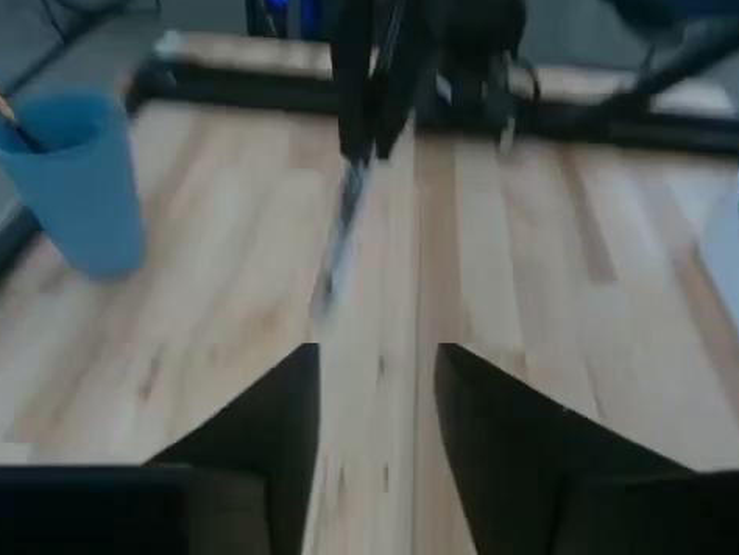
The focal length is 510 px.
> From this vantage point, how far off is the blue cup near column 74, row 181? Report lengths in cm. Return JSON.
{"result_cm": 31.6}
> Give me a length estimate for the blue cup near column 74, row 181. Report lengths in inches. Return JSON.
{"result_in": 5.0}
